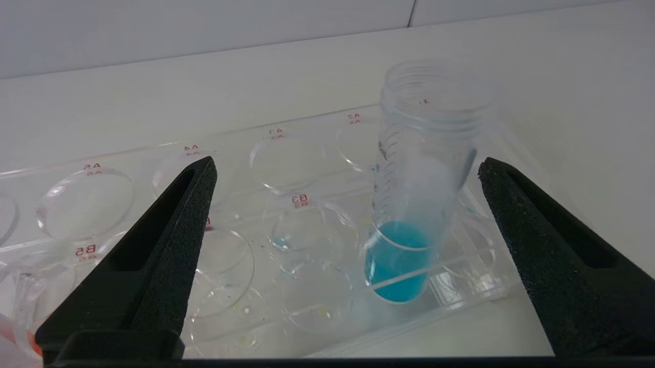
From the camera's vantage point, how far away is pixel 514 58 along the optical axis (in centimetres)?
33.2

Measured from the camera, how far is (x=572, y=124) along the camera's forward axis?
28.1 cm

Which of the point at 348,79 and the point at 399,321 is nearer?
the point at 399,321

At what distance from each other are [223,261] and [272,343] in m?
0.052

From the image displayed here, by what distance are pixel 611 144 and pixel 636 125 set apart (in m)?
0.044

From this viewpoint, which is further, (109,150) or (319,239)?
(109,150)

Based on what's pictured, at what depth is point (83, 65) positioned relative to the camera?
0.880 ft

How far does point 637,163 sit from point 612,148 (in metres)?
0.019

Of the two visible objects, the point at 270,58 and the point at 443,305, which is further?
the point at 270,58

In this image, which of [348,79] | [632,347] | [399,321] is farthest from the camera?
[348,79]

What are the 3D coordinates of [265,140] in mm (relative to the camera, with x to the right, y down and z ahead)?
(-43, -30, 243)

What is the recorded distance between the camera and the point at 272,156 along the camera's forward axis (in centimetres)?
23.5

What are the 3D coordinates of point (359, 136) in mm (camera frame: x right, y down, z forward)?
(27, -35, 253)

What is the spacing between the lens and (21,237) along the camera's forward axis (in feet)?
0.611

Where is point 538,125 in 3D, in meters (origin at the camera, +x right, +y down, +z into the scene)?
(0.181, -0.047, 0.277)

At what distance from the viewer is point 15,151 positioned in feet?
0.720

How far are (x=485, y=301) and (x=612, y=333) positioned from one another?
134mm

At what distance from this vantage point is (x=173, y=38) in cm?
27.5

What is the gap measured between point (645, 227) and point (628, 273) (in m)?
0.218

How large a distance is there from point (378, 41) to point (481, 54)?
105 millimetres

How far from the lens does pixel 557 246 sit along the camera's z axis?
7.9cm

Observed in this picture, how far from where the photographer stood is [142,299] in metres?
0.067

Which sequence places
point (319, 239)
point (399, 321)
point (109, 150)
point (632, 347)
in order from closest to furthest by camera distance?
point (632, 347)
point (399, 321)
point (319, 239)
point (109, 150)
